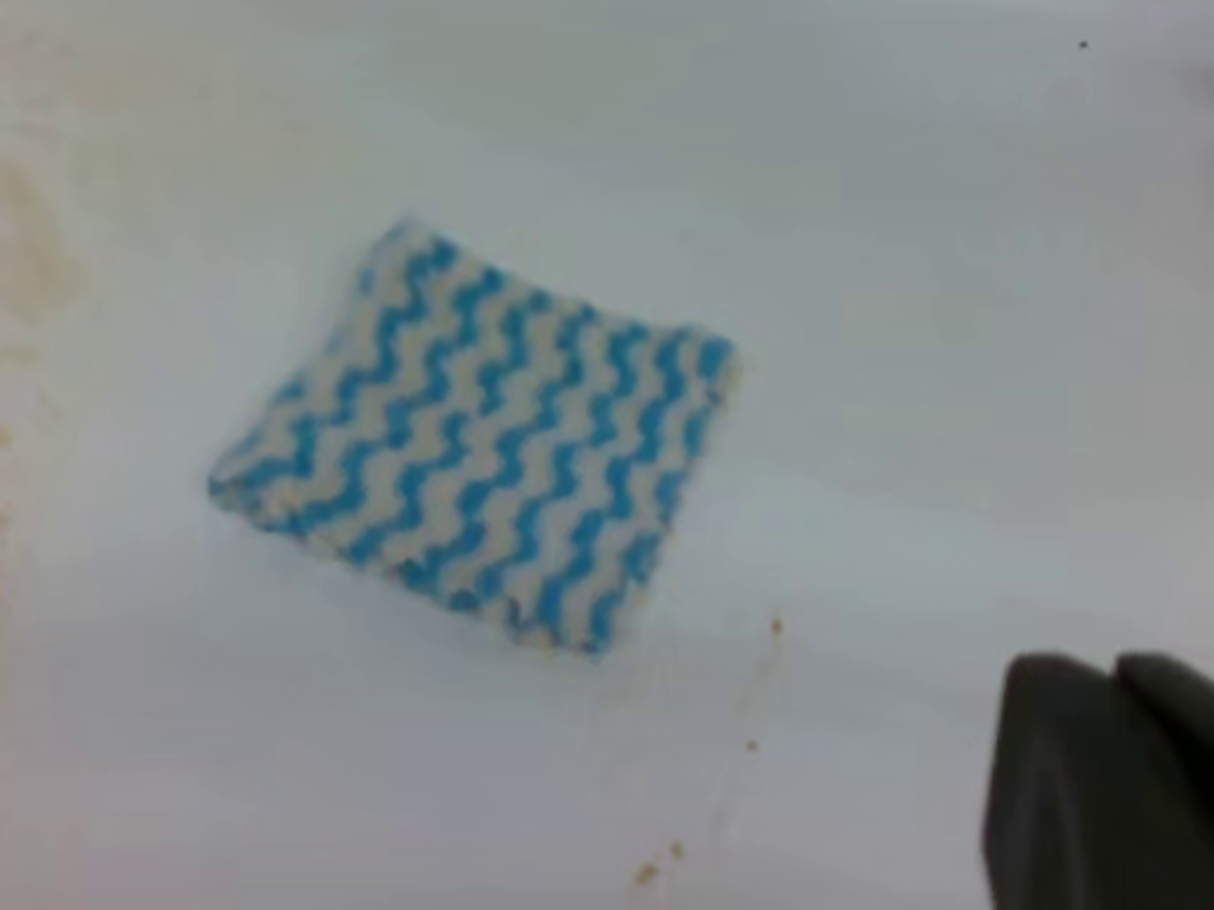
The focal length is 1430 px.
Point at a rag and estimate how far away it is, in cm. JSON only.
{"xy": [482, 460], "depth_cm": 33.5}
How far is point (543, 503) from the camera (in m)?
0.327
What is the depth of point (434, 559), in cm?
31.1
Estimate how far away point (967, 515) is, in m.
0.337
